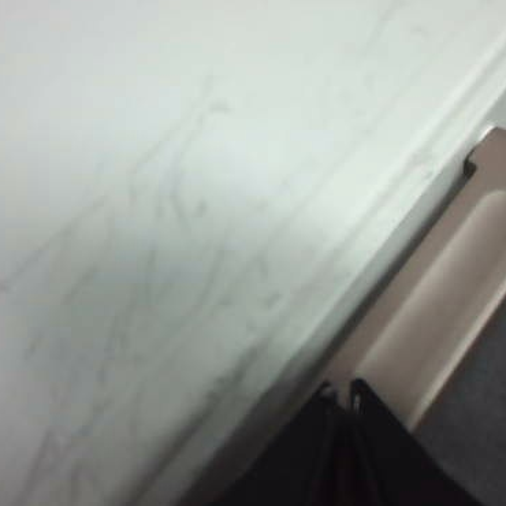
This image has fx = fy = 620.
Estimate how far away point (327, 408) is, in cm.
10.6
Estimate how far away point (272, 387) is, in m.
0.123
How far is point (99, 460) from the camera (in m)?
0.117
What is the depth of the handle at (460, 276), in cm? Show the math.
Actual size ~ 2.2 cm
Edges: (417, 247), (499, 303)
Size in pixels = sqrt((499 - 417)**2 + (303 - 247)**2) = 99 px
Distance = focal length * actual size / size in pixels = 620 * 2.2 / 99 = 13.8 cm
